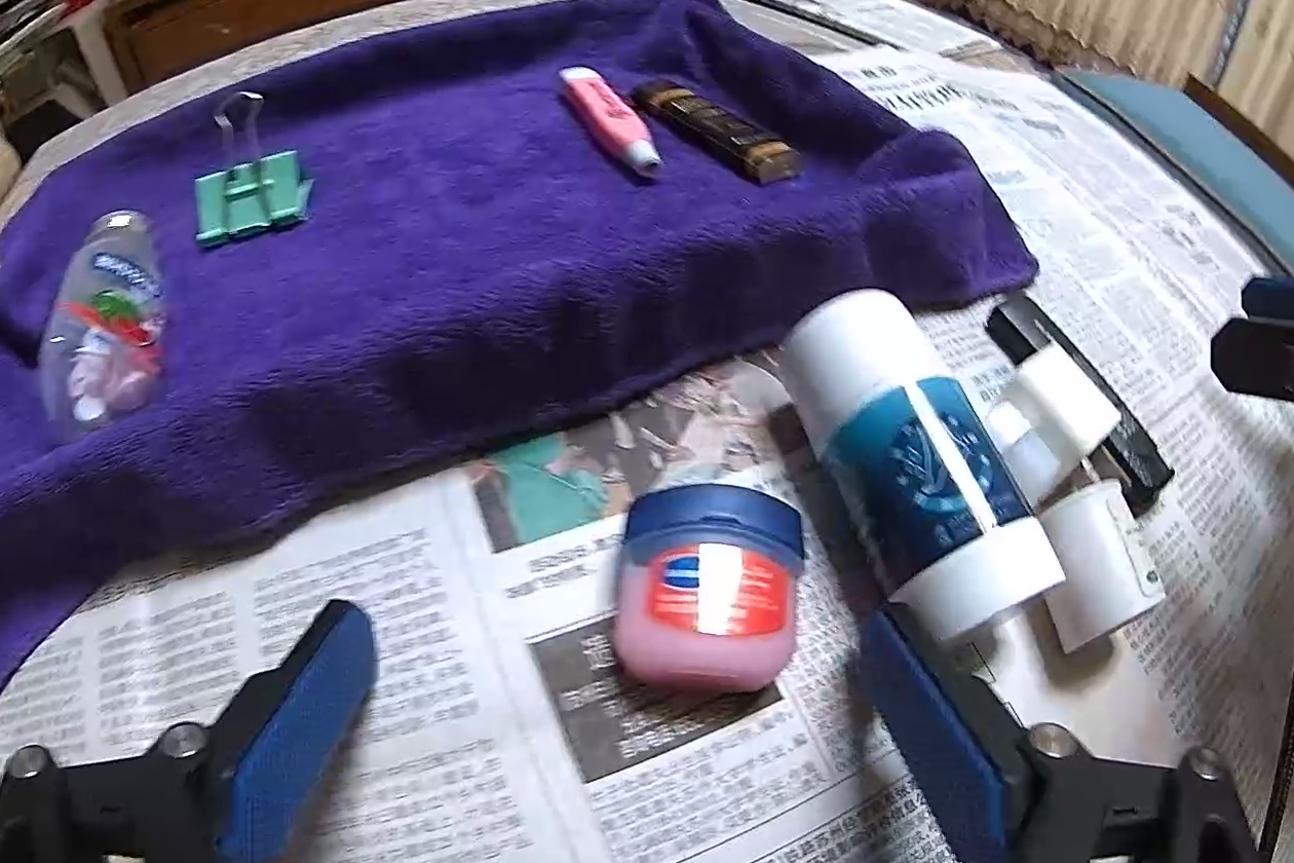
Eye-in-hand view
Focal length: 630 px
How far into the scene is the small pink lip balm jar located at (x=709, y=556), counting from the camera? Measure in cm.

10.9 cm

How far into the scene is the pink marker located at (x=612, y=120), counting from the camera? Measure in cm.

21.2 cm

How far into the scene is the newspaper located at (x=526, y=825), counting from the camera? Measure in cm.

9.7 cm

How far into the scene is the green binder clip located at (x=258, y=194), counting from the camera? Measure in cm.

18.7 cm

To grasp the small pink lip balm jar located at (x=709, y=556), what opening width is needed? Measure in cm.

3.2 cm

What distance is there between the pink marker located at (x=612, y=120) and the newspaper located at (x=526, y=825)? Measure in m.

0.218 m

